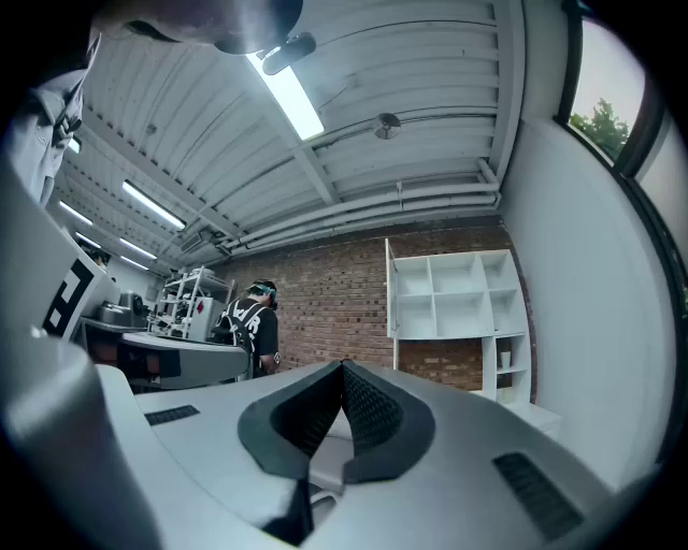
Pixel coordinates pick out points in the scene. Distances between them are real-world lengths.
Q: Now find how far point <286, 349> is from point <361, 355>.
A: Around 0.9 m, point to point.
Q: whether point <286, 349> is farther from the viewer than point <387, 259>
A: yep
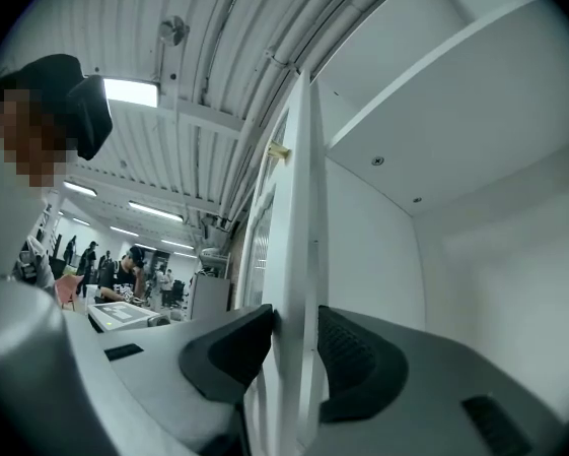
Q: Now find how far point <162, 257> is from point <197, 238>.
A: Around 1.3 m, point to point.
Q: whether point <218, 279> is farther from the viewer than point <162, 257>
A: nope
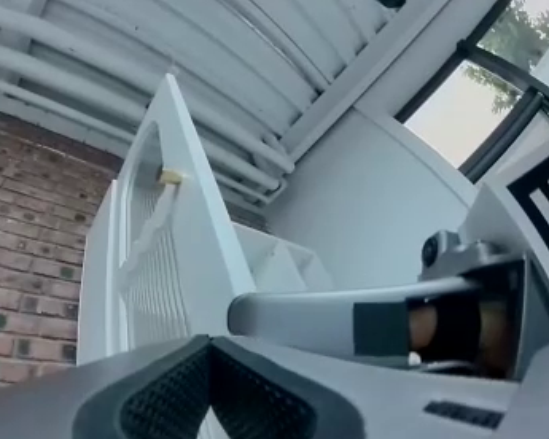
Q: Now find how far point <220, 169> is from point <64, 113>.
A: Around 0.9 m, point to point.
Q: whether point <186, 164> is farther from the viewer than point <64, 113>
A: nope
